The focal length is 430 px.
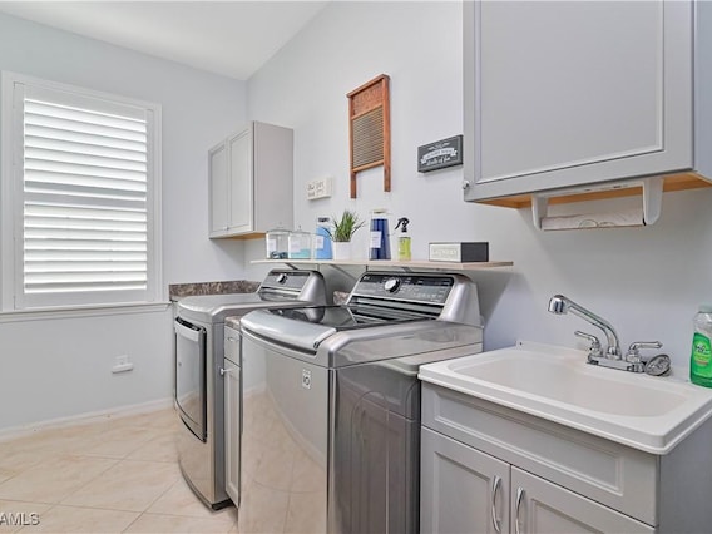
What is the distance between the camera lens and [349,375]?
1.32m

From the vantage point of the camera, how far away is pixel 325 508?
1338 millimetres

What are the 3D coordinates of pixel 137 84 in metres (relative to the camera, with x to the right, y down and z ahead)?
(-1.70, -1.41, 3.29)

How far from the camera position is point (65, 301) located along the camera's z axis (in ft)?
9.85

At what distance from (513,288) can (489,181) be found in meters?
0.52

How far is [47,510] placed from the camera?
6.67 feet

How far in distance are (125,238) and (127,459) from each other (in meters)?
1.57

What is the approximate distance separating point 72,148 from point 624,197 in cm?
337

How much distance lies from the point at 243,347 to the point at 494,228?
3.75 ft

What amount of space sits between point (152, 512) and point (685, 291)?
2359mm

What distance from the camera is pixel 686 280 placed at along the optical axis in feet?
3.98

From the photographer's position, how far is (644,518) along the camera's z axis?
857 millimetres

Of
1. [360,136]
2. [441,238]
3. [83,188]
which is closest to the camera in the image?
[441,238]

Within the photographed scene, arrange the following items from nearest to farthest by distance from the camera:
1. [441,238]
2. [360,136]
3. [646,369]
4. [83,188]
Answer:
1. [646,369]
2. [441,238]
3. [360,136]
4. [83,188]

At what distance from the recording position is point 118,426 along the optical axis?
10.0 feet

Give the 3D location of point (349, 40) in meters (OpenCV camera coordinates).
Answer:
(-0.04, -1.35, 2.53)

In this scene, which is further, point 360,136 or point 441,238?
point 360,136

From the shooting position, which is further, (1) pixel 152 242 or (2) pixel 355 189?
(1) pixel 152 242

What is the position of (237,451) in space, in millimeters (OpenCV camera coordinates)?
(-546, 851, 1956)

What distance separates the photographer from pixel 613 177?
1066mm

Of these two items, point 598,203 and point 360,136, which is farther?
point 360,136

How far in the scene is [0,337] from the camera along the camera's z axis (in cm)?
279

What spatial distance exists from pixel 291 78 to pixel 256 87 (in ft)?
2.24
